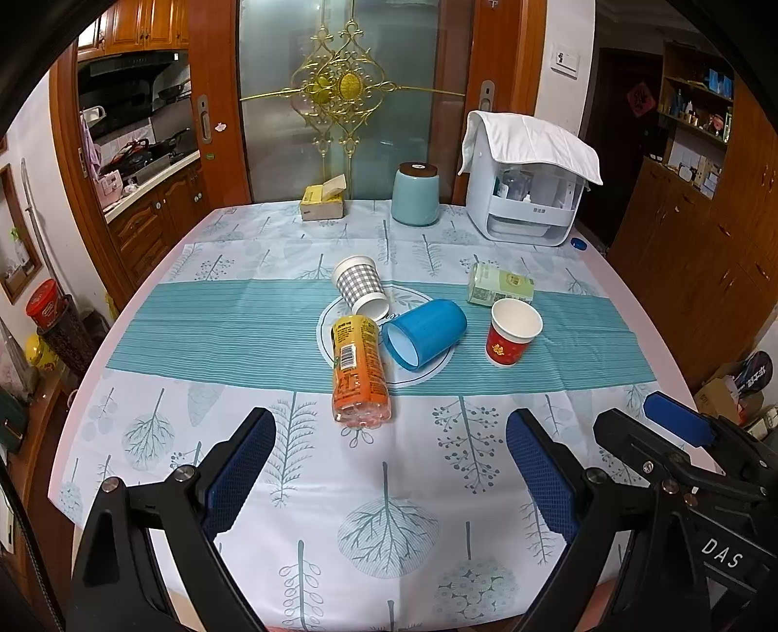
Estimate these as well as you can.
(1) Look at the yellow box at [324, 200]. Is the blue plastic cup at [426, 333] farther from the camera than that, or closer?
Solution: Closer.
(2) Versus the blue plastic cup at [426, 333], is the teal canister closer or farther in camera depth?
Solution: Farther.
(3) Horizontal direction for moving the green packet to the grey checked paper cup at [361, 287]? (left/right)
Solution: Left.
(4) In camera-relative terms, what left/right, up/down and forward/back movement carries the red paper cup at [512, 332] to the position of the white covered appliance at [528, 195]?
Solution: 15.7 centimeters right / 29.6 centimeters up / 21.4 centimeters forward.
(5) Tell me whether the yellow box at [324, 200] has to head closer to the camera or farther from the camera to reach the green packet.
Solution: Closer.
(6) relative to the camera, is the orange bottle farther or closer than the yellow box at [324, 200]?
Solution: Closer.
